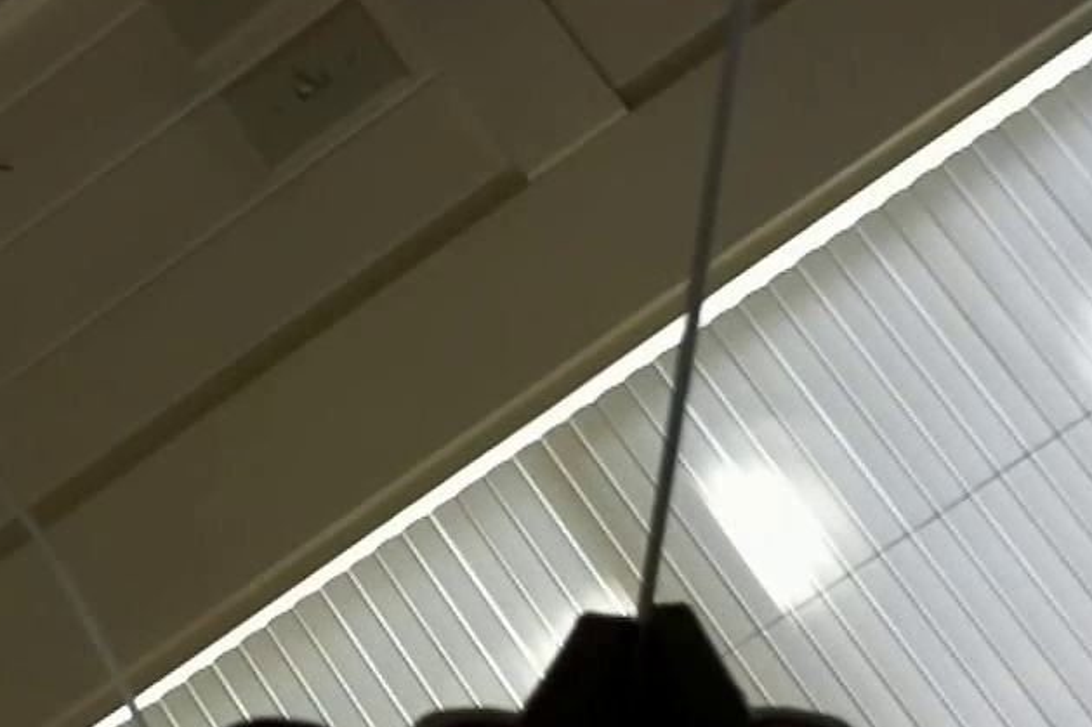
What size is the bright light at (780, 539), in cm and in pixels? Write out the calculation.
Real span ≈ 9.0 cm
Endpoints: (735, 470), (816, 593)
Span in the image = √((816 - 735)² + (593 - 470)²) = 147 px
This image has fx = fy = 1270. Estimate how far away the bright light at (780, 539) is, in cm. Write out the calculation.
Distance from the camera = focal length · real span / span in the image = 1270 · 9.0 / 147 = 77.8 cm
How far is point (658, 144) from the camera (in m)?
0.816
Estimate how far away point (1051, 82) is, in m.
0.798
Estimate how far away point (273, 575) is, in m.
0.824
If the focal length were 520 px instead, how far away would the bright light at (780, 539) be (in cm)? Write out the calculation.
Distance from the camera = focal length · real span / span in the image = 520 · 9.0 / 147 = 31.8 cm
